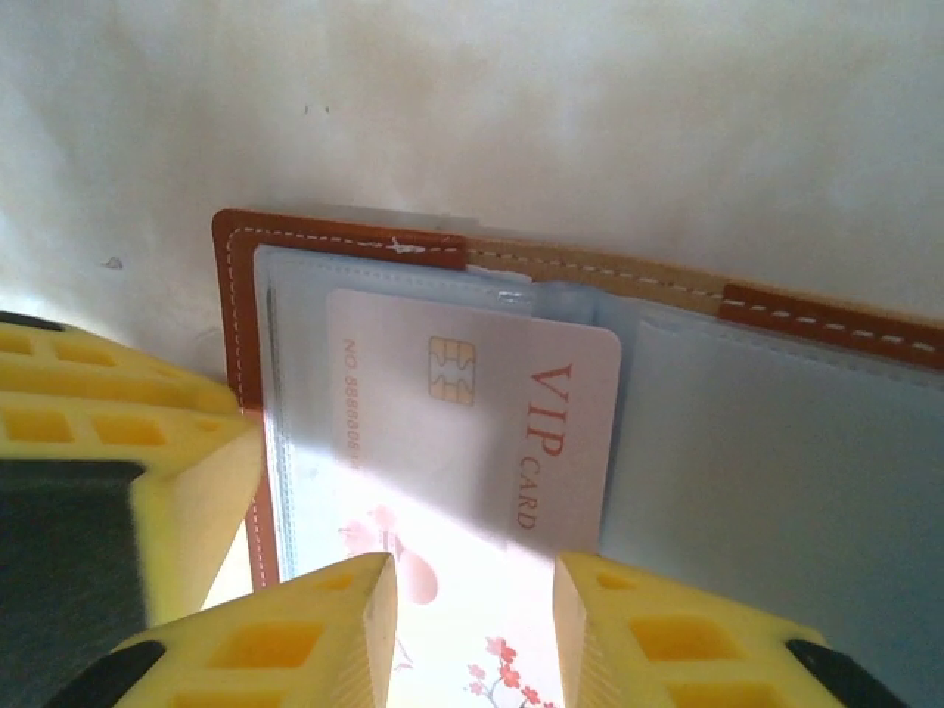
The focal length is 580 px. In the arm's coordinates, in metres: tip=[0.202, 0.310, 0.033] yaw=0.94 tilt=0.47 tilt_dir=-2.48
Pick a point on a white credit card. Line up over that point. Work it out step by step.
White credit card: pixel (474, 413)
Spot straight below the gripper: (512, 527)
Error right in the image ≈ -0.008 m
Error up in the image ≈ 0.021 m
Image right, in the arm's axes = (cos(yaw), sin(yaw)) = (cos(0.94), sin(0.94)) = (0.590, 0.808)
Image up, in the arm's axes = (-sin(yaw), cos(yaw)) = (-0.808, 0.590)
Move = error right · image right + error up · image up = -0.008 · (0.590, 0.808) + 0.021 · (-0.808, 0.590) = (-0.022, 0.006) m
Target = tip + move = (0.202, 0.310) + (-0.022, 0.006) = (0.180, 0.316) m
Distance to move = √((-0.022)² + 0.006²) = 0.023 m
Lined up before the move (within 0.02 m)? 0.023 ≥ 0.02, so no
